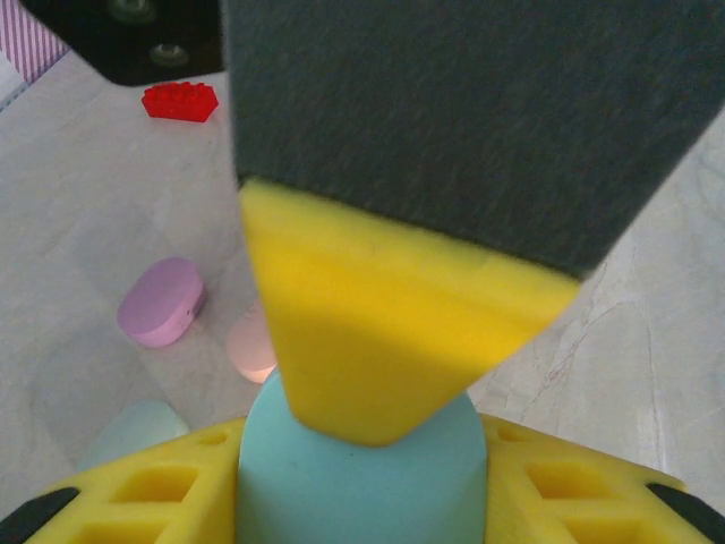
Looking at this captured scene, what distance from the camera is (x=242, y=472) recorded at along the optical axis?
0.07 m

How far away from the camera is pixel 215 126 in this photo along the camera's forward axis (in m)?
0.42

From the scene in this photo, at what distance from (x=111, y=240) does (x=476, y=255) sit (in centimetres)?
36.7

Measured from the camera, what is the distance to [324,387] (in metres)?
0.06

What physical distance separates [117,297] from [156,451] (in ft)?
0.91

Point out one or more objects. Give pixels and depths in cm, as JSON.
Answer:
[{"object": "red block", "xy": [178, 101], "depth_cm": 41.8}, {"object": "light-blue oval charging case", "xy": [363, 482], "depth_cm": 6.4}, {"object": "purple oval case", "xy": [162, 300], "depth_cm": 27.6}]

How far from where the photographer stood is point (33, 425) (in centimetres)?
26.4

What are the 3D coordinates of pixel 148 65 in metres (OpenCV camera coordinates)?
(-0.053, -0.054, 0.114)

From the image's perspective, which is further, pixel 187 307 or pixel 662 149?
pixel 187 307

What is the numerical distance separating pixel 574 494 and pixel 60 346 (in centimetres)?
32.4

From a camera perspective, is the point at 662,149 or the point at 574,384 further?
the point at 574,384

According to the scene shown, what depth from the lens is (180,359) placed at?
279 mm

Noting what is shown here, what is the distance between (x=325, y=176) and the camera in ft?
0.13

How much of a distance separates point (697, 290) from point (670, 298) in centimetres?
1.8

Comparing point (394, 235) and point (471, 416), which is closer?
point (394, 235)

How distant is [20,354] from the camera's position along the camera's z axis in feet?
0.96

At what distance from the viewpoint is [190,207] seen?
358 mm

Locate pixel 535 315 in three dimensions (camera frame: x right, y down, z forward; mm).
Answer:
(16, 4, 40)
